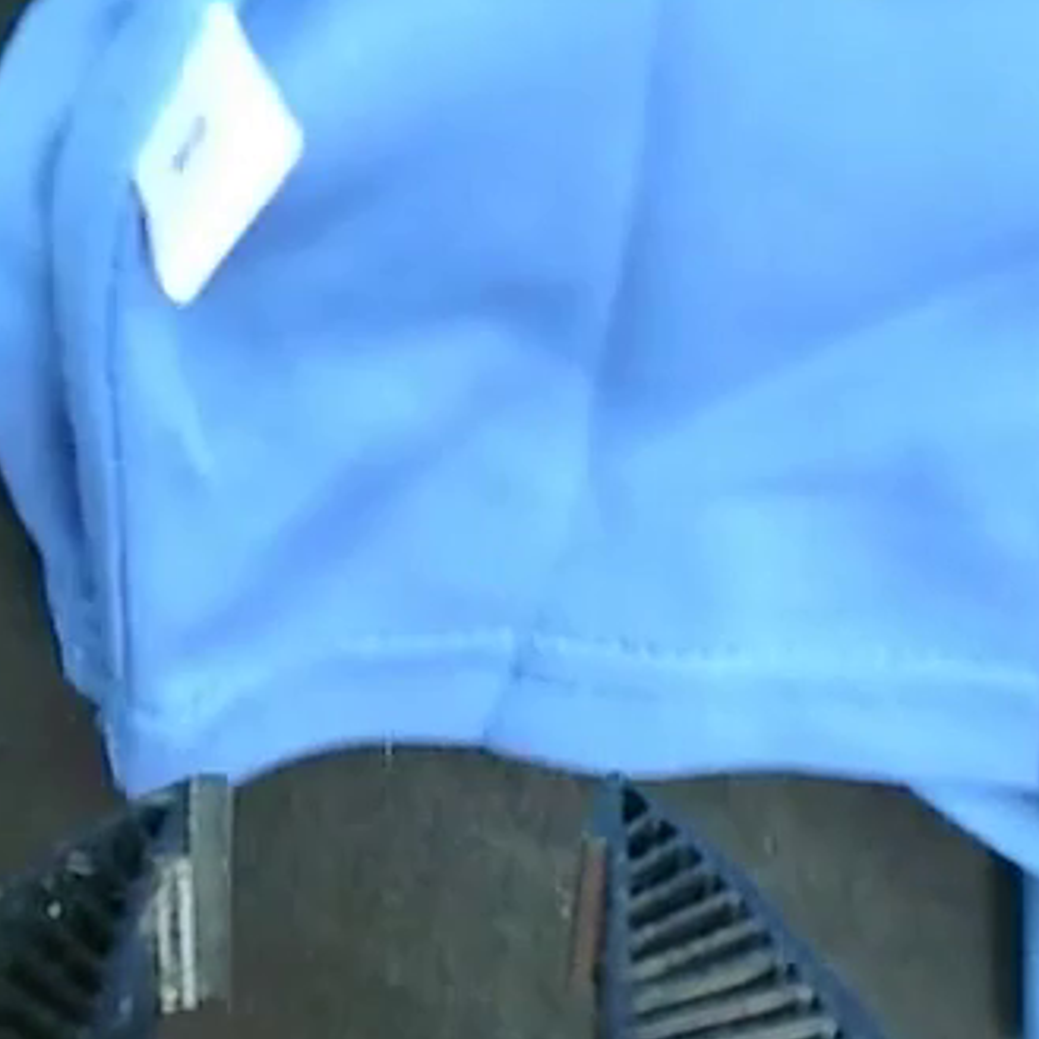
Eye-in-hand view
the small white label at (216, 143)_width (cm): 1.3
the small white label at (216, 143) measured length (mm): 22
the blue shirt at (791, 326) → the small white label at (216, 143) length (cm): 6.8
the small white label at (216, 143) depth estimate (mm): 138
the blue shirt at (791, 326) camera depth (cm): 16.2
